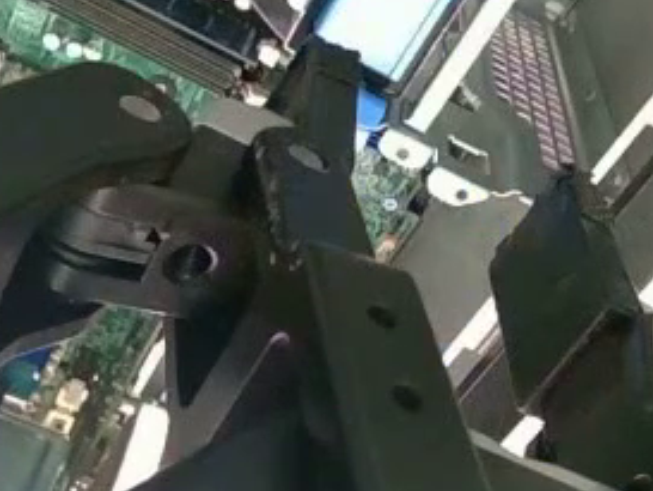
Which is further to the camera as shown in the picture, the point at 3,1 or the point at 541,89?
the point at 3,1

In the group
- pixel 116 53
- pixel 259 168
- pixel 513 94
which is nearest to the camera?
pixel 259 168

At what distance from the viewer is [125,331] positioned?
0.464m

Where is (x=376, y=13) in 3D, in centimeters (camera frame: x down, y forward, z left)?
(-5.2, 21.0, -1.1)

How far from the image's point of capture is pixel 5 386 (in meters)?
0.452

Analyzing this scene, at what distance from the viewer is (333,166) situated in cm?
11.5

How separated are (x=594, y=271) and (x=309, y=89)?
0.046 m

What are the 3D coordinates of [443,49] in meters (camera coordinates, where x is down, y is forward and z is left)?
(-0.046, 0.219, -0.027)

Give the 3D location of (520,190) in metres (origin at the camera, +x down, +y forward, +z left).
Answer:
(-0.014, 0.235, -0.049)

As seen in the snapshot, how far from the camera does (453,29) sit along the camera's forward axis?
0.216 metres

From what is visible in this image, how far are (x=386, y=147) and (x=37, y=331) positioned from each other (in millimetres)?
140

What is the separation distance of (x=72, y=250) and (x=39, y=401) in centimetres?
38.3

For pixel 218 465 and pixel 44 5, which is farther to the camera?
pixel 44 5

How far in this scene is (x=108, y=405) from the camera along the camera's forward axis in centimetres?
46.6

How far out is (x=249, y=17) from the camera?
35.7 centimetres

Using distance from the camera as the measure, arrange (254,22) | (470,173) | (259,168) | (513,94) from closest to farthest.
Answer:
(259,168) → (470,173) → (513,94) → (254,22)

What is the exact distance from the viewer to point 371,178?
0.402m

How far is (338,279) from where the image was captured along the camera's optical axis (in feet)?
0.288

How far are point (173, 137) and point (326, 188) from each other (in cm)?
1.8

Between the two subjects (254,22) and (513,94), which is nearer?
(513,94)

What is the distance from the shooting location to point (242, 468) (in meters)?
0.075

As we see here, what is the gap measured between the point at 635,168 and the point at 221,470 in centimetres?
16.2
